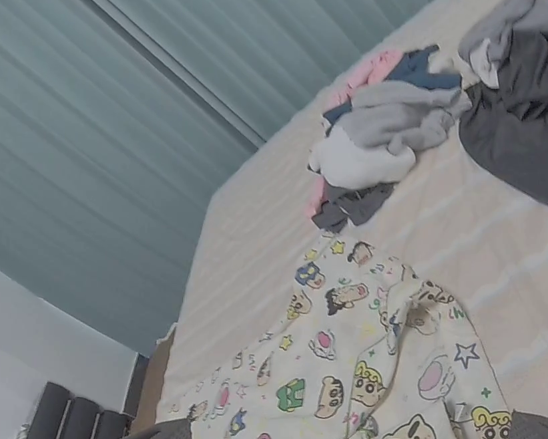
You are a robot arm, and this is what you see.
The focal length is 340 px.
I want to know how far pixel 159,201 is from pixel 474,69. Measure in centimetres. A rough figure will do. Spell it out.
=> one hundred sixty-one centimetres
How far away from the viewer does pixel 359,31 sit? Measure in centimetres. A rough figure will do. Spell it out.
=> one hundred thirty-nine centimetres
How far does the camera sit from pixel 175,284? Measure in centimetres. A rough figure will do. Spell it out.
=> two hundred nine centimetres
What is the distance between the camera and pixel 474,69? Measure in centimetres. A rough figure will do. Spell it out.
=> forty-nine centimetres
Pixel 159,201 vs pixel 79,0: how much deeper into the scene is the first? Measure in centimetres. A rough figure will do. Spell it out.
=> fifty-two centimetres
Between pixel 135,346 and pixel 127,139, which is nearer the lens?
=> pixel 127,139
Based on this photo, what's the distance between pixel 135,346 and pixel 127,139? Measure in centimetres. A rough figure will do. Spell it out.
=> one hundred forty-seven centimetres
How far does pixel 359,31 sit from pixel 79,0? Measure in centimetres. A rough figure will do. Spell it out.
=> one hundred twenty-one centimetres
